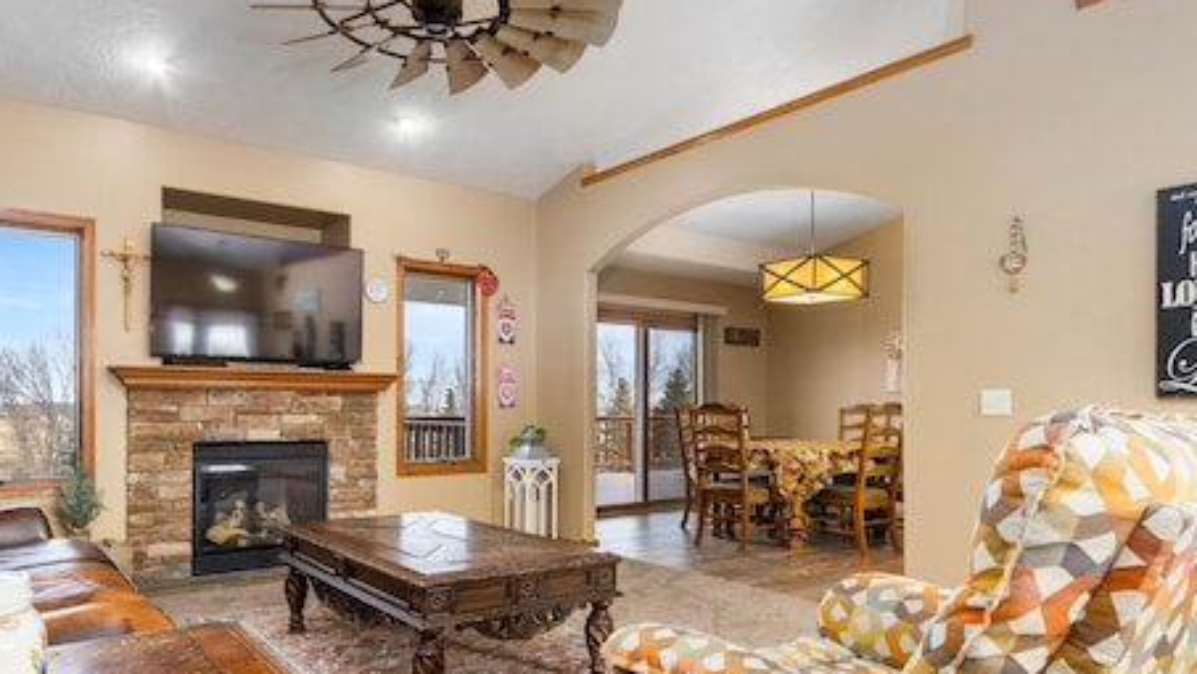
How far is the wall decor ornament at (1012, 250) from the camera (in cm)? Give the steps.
Edges: (1017, 215), (1010, 293)
True size ≈ 34.5 cm
Size in the image = √((1017 − 1010)² + (293 − 215)²) = 78 px
Focal length ≈ 780 px
Distance from the camera = focal length × true size ÷ size in the image = 780 × 34.5 ÷ 78 = 345.0 cm
